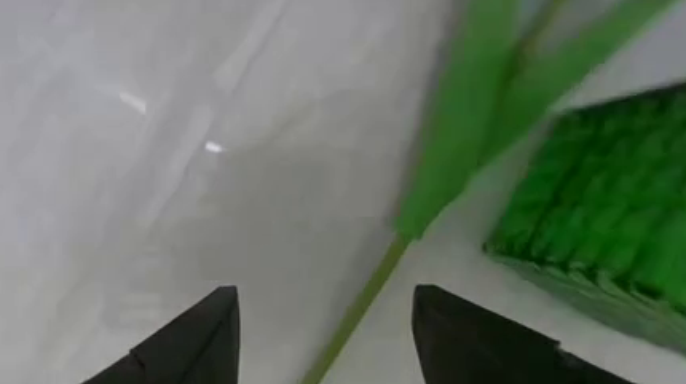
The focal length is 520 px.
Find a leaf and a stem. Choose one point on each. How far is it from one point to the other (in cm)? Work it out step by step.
Leaf: pixel (466, 94), depth ≈ 15.1 cm
Stem: pixel (313, 376), depth ≈ 16.2 cm
Gap in the image plane ≈ 9.7 cm
Depth gap = 16.2 - 15.1 = 1.1 cm
Straight-line distance = √(gap in the image plane² + depth gap²) = √(9.7² + 1.1²) = 9.8 cm
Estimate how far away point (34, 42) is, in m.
0.151
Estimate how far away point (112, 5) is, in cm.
15.1
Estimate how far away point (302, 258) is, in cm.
15.9
